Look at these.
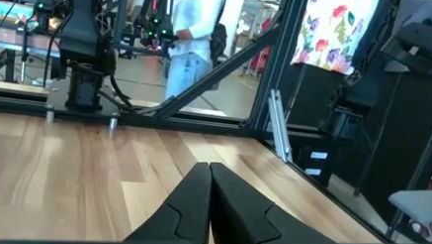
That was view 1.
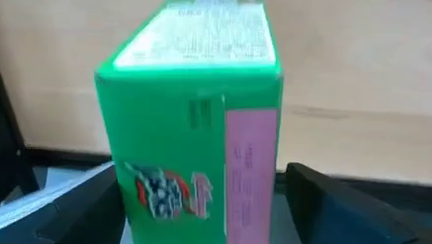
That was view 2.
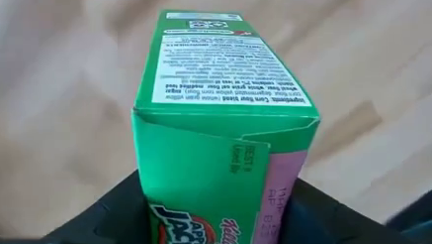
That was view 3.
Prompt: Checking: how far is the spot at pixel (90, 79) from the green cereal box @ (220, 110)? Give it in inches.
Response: It comes to 8.4 inches.

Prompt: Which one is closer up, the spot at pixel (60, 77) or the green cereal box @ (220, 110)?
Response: The green cereal box @ (220, 110) is closest.

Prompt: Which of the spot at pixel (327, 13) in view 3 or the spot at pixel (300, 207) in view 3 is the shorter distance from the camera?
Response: The spot at pixel (300, 207) in view 3, by the look of it.

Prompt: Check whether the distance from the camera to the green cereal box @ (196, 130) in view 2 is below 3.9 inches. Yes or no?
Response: yes

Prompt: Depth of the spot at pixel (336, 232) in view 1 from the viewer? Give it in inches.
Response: Estimated at 16.5 inches.

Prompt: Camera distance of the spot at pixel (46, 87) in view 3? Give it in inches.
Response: 9.7 inches or so.

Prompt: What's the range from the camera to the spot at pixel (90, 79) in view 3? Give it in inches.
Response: Roughly 9.9 inches from the viewpoint.

